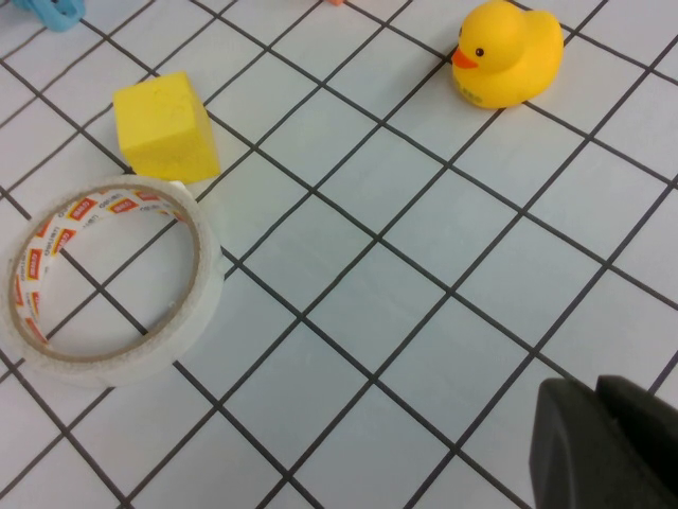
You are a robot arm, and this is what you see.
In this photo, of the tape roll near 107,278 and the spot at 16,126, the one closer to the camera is the tape roll near 107,278.
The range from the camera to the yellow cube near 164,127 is 11 inches.
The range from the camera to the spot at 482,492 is 9 inches.
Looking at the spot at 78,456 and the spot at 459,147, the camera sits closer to the spot at 78,456.
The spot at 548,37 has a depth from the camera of 11 inches.
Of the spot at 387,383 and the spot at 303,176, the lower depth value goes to the spot at 387,383.
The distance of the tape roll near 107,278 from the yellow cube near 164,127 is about 3 inches.
